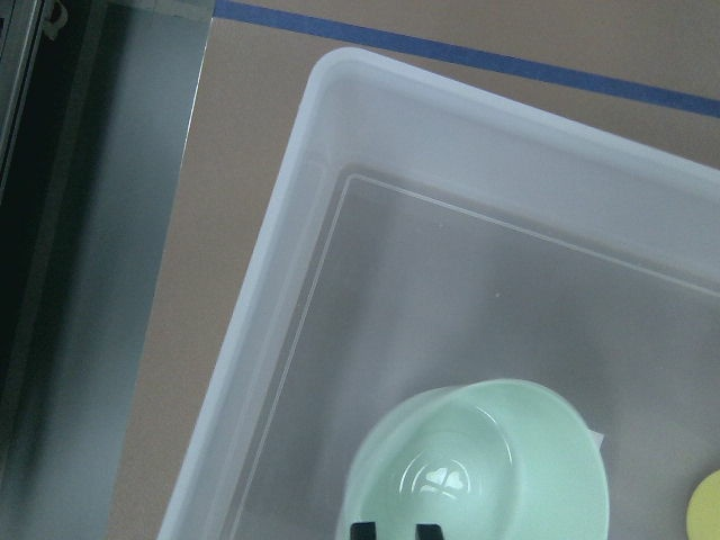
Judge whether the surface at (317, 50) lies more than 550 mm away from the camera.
No
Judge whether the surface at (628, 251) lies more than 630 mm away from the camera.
No
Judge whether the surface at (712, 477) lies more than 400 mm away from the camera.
No
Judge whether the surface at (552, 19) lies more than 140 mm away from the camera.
Yes
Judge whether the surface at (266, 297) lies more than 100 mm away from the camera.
Yes
